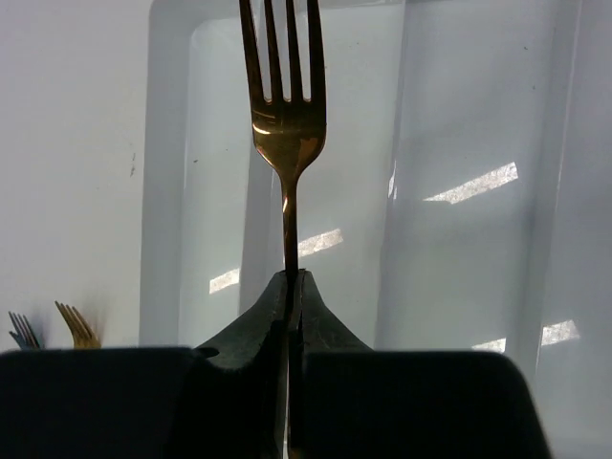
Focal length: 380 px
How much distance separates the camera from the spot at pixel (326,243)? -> The range from the camera to the spot at pixel (326,243) is 0.245 metres.
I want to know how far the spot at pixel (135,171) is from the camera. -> The distance from the camera to the spot at pixel (135,171) comes out to 0.293 metres.
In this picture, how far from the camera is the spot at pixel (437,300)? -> From where the picture was taken, the spot at pixel (437,300) is about 0.226 metres away.
